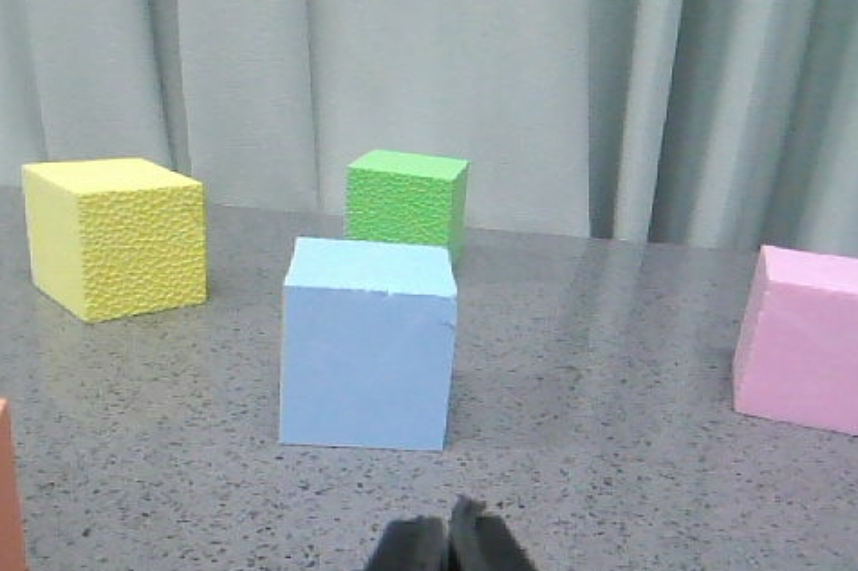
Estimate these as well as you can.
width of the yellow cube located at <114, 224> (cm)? Probably around 8.3 cm.
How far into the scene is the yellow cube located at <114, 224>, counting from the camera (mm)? Close to 396 mm.
